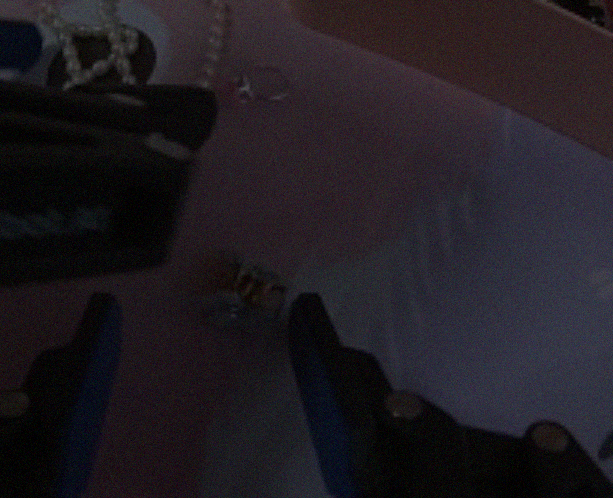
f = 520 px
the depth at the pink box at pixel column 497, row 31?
13.6 centimetres
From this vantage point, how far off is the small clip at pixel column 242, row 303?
13.2 centimetres
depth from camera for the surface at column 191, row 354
13.2 centimetres
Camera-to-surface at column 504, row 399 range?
13.1 centimetres
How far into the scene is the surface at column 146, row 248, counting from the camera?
8.0 centimetres
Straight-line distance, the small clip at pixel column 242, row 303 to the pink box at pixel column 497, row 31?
10.7 centimetres
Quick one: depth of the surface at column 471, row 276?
14.3 centimetres
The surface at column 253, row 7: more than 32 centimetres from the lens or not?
no
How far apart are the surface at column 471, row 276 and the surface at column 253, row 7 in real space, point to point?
12.0 centimetres
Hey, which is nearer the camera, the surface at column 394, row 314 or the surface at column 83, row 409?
the surface at column 83, row 409
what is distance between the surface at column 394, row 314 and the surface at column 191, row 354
5.5 centimetres
